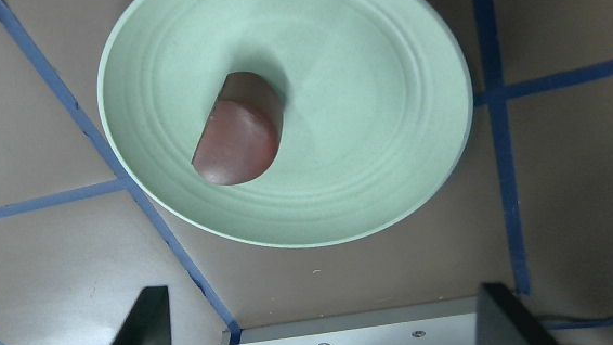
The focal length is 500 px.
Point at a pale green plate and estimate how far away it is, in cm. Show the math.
Location: (366, 64)
Edge pixels: (99, 96), (471, 96)
Size in pixels = 471 - 99 = 372 px
True size: about 19.1 cm
Depth = focal length * true size / size in pixels = 500 * 19.1 / 372 = 25.7 cm
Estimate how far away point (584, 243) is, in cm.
34.7
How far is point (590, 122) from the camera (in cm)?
28.7
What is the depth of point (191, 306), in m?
0.42
